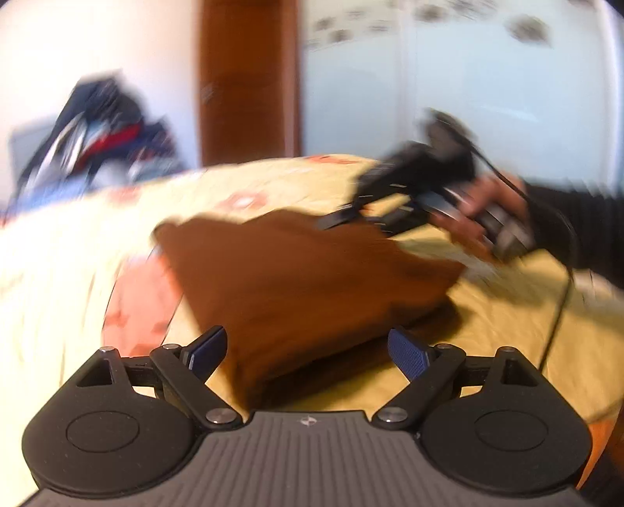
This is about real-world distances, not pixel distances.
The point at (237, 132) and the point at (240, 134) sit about 1.5 inches from each other.
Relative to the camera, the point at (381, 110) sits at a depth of 42.2 inches.
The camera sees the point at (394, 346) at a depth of 4.8 inches.
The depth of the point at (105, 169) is 61.9 inches.
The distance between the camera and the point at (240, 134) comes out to 99.0 inches.
